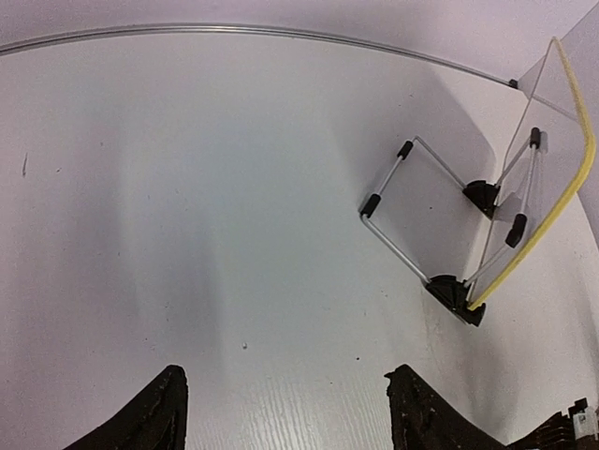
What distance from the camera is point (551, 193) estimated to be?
0.546 ft

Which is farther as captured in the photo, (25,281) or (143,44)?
(143,44)

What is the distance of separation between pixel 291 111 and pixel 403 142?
14.6 cm

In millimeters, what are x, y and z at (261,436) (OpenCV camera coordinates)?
(-23, 166, 205)

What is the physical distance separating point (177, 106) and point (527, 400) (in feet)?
1.777

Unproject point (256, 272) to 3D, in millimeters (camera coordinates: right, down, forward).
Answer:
(-28, 43, 258)

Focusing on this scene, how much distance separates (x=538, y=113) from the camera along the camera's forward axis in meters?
0.271

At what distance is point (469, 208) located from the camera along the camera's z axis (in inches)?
14.36

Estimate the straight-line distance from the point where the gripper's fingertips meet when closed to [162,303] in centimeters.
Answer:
16.5

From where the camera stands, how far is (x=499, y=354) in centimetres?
29.4

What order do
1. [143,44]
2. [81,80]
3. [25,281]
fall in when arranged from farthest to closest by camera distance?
[143,44]
[81,80]
[25,281]

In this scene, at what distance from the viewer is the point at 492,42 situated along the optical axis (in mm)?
519

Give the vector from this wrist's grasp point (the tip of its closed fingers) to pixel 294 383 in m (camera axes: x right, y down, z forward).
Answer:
(0.002, 0.078, 0.135)

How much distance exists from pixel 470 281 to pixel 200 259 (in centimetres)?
24.5

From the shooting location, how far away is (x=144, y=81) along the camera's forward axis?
0.302 meters

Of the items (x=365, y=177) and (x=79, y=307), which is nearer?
(x=79, y=307)

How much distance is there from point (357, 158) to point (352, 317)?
0.552ft

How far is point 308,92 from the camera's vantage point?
359mm

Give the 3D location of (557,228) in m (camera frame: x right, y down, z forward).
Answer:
(0.475, 0.016, 0.432)

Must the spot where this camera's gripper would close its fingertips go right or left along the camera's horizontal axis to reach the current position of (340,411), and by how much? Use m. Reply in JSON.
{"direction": "right", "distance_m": 0.040}

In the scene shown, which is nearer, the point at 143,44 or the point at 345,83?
the point at 143,44

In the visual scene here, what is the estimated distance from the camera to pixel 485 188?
35.3cm

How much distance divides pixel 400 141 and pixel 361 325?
231 millimetres

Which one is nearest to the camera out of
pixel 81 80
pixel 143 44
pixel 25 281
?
pixel 25 281

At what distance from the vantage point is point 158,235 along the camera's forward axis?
245 mm

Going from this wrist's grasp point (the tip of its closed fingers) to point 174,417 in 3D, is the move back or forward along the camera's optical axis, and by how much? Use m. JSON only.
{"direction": "back", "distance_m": 0.017}

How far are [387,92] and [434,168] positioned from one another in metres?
0.126
